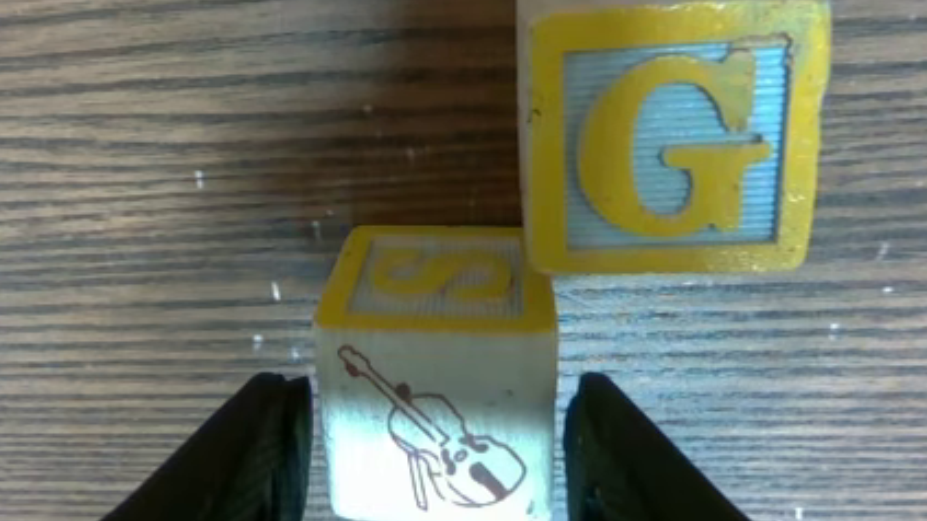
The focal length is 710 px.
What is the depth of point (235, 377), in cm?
12.7
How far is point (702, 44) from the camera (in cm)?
7.0
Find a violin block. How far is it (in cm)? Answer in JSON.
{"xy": [437, 311], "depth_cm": 9.0}
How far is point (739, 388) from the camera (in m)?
0.116
